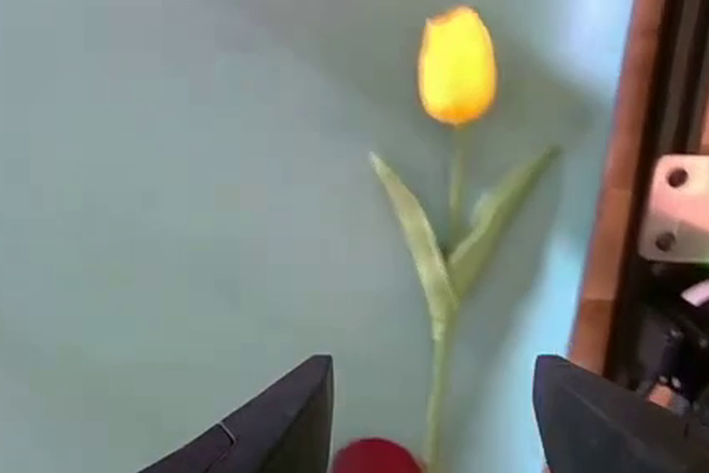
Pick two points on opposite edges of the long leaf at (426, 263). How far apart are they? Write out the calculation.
Physical size ~ 8.6 cm
Edges: (393, 172), (447, 321)
Apparent size = sqrt((447 - 393)**2 + (321 - 172)**2) = 158 px
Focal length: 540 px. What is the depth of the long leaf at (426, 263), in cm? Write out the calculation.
Depth = focal length * physical size / apparent size = 540 * 8.6 / 158 = 29.4 cm
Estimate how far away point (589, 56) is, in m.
0.25
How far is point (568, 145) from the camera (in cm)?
26.4
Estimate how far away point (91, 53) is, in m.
0.28
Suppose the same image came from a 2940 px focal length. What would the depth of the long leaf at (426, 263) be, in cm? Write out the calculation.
Depth = focal length * physical size / apparent size = 2940 * 8.6 / 158 = 160.0 cm
